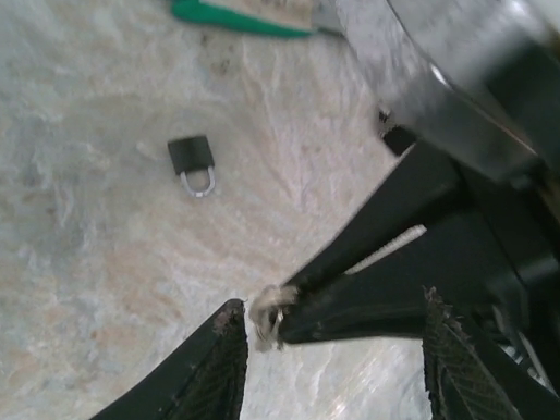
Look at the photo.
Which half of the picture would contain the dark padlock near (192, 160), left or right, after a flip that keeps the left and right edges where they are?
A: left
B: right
A: left
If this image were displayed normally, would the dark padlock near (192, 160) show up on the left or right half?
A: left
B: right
A: left
